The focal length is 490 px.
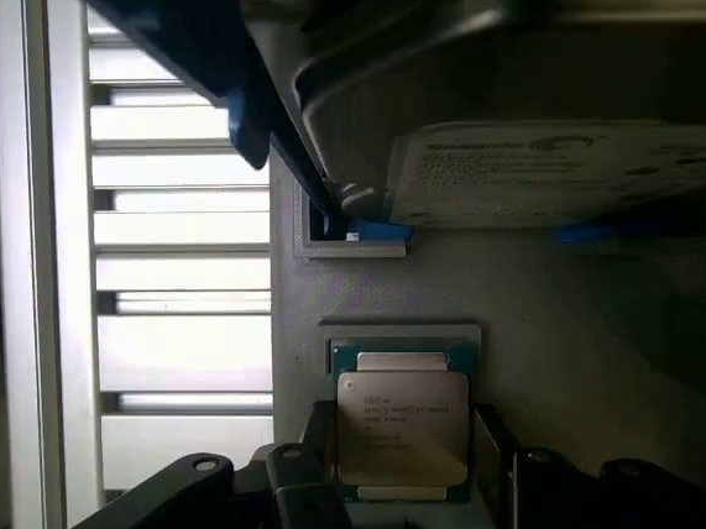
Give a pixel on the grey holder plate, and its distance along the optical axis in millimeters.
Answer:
(376,293), 179 millimeters

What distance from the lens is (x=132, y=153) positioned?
0.189 metres

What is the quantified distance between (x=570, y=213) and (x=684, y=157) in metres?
0.057

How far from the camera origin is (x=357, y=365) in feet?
0.499

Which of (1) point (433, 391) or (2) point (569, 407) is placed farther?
(2) point (569, 407)

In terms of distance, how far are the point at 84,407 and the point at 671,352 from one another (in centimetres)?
22.2

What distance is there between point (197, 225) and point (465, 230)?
0.101m

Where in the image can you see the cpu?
[402, 430]

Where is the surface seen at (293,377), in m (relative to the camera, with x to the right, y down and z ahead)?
(-0.022, 0.042, 0.181)

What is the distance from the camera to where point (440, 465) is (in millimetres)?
138

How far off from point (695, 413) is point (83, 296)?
0.772 ft

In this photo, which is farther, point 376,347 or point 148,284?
point 148,284

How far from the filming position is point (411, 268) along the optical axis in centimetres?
17.8

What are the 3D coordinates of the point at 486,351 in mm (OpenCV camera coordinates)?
(49, 32, 177)

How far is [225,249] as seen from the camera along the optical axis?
18.8 cm

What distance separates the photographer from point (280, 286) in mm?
181

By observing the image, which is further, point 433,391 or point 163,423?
point 163,423

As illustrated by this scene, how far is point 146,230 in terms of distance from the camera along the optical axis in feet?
0.622

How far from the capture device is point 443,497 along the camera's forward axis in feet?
0.461
